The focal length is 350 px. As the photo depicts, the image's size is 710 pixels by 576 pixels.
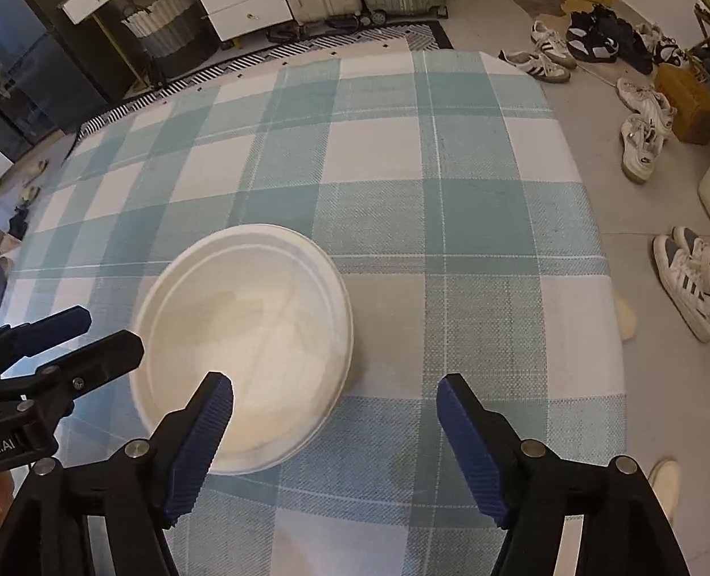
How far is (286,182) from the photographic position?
0.915ft

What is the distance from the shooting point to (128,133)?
1.286ft

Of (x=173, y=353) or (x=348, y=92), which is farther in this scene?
(x=348, y=92)

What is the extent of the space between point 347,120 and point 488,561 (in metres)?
0.36

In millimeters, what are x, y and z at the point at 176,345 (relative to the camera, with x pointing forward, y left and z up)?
(206, 117, -38)

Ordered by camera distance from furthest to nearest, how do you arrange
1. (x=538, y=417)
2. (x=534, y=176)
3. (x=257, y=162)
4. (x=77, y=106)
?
(x=77, y=106) → (x=257, y=162) → (x=534, y=176) → (x=538, y=417)

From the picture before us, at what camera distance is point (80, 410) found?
23.3 centimetres

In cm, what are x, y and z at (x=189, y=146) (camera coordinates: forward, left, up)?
(33.4, 18.1, 15.8)

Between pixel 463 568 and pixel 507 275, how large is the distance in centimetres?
18.5

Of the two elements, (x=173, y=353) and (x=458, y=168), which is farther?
(x=458, y=168)

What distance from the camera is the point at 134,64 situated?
1405mm

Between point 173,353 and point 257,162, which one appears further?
point 257,162

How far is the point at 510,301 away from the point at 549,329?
1.25 inches

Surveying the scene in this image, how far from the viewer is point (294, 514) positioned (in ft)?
0.58

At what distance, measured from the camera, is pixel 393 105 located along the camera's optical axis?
0.29m

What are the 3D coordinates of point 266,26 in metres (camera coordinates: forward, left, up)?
(1.258, 0.390, 1.227)

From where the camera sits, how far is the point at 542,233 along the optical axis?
219mm

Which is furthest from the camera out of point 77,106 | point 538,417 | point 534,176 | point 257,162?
point 77,106

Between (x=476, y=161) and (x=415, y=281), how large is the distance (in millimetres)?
115

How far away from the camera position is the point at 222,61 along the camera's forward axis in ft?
4.50

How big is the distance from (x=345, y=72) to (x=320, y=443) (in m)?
0.36

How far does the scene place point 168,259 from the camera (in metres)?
0.27

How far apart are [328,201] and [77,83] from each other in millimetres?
2145
